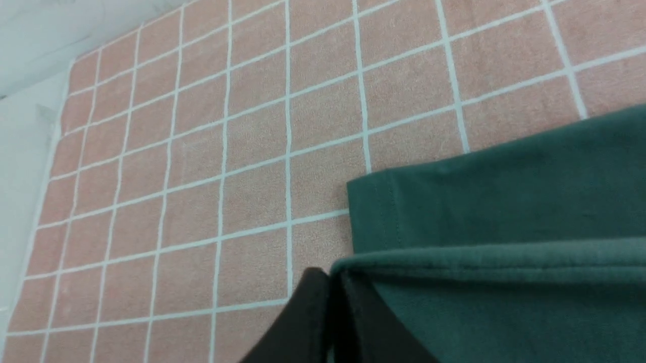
If I'm looking through this camera, how far away is point (632,196)?
A: 294 millimeters
B: 169 millimeters
Answer: B
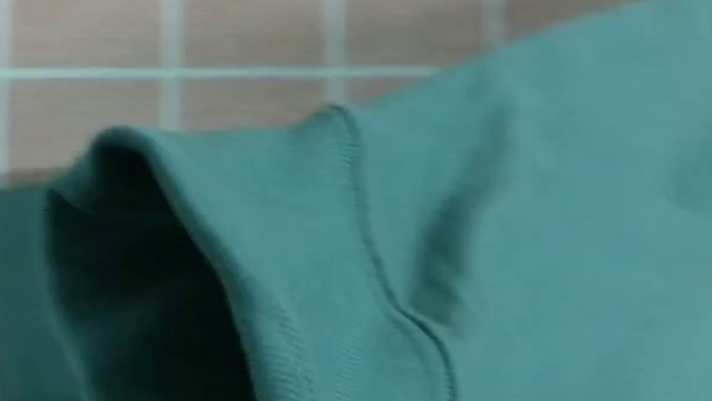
If I'm looking through this camera, how far away is point (691,8)?
A: 303 millimeters
B: 501 millimeters
C: 184 millimeters
D: 111 millimeters
Answer: A
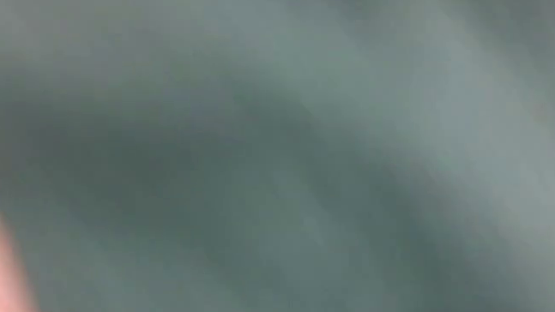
If I'm looking through this camera, how far away is point (137,14)?
A: 442 millimeters
B: 282 millimeters
C: 179 millimeters
D: 114 millimeters
Answer: C
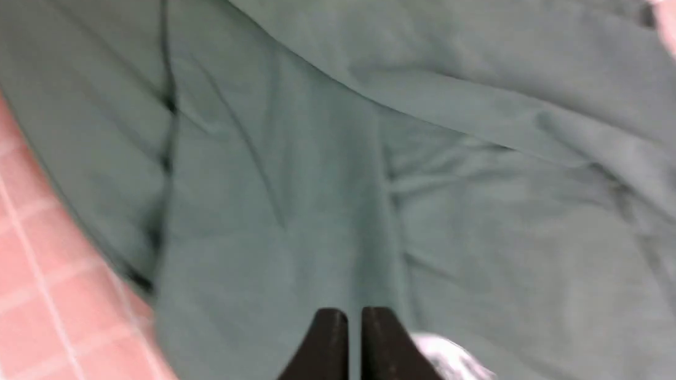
If I'm looking through this camera, how far away is point (94,233)?
A: 164 millimeters
B: 352 millimeters
Answer: B
